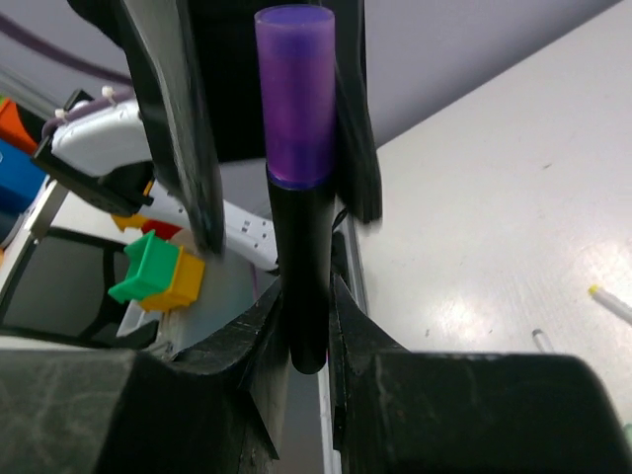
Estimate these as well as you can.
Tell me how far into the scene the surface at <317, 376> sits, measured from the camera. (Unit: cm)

About 60.6 centimetres.

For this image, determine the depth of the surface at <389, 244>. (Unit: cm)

About 64.4 centimetres.

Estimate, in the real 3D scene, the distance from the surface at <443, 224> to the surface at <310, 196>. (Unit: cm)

About 54.0 centimetres.

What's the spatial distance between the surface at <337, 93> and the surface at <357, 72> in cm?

About 1.1 centimetres.

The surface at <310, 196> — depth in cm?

About 8.7 centimetres.

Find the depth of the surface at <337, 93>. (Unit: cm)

About 9.0 centimetres.

